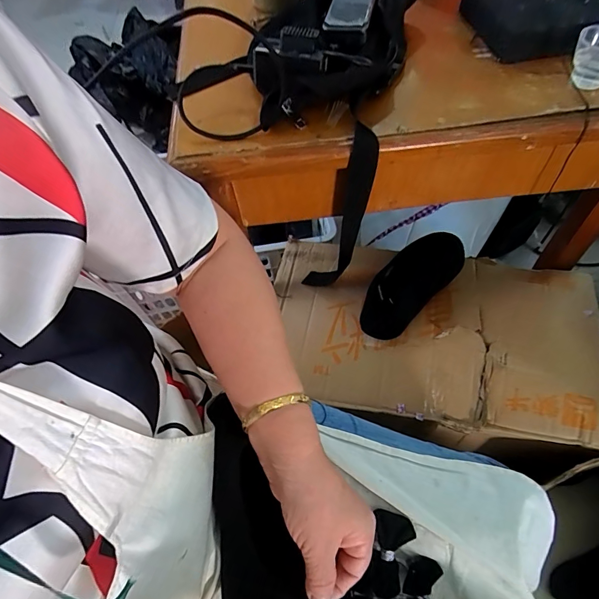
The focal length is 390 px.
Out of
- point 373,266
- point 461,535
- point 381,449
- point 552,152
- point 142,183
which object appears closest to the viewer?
point 142,183

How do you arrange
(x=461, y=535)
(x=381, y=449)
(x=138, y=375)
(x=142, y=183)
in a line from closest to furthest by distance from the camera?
(x=138, y=375)
(x=142, y=183)
(x=461, y=535)
(x=381, y=449)

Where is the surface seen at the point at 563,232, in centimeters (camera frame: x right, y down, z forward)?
(42.9, -10.5, 62.1)

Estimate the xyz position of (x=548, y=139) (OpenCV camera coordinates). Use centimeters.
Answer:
(28.5, -17.7, 45.0)

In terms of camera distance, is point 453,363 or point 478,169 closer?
point 478,169

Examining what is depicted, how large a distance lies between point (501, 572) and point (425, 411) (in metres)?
0.255

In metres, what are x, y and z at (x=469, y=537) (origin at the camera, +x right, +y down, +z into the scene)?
(0.154, 0.216, 0.316)

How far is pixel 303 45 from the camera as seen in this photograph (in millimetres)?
448

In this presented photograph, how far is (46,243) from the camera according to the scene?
0.592ft

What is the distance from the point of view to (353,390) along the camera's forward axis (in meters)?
0.576

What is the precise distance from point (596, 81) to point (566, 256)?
28.3cm

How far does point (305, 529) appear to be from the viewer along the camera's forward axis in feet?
0.852

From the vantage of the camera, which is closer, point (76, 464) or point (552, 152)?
point (76, 464)

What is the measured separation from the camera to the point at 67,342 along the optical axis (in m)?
0.182

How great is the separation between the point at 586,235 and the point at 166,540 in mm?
714

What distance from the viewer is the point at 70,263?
0.184m

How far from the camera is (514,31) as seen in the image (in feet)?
1.588

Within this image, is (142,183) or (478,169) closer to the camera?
(142,183)

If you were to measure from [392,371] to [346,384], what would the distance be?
0.074 meters

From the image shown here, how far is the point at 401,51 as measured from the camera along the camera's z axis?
19.97 inches

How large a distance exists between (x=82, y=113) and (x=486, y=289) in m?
0.598

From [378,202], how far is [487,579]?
1.459ft

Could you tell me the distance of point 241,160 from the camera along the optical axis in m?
0.440
